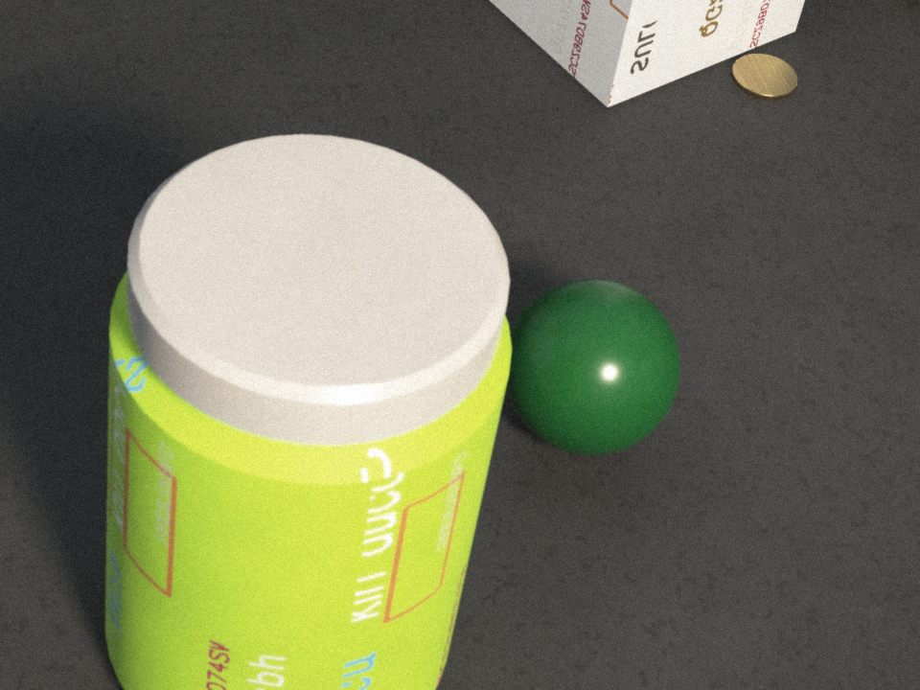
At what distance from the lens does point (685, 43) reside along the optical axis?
610 millimetres

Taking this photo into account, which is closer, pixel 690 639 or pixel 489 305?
pixel 489 305

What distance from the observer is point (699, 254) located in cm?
56.9

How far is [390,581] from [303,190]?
0.248 feet

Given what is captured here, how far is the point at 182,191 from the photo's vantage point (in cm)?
38.4

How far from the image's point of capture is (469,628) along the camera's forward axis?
472 millimetres

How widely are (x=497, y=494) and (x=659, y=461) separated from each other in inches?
1.71

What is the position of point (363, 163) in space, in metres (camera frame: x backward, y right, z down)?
(-0.396, -0.018, -0.035)

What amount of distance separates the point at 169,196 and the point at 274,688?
101 millimetres

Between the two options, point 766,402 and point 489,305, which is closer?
point 489,305

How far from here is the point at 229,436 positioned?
1.202ft

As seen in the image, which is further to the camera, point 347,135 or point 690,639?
point 347,135

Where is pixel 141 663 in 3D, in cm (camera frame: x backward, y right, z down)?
(-42.6, -6.5, 6.5)

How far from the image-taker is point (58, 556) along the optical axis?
0.471 meters

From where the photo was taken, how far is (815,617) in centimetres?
48.7

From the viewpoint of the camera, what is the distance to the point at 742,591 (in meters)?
0.490

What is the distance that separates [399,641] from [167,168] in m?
0.197
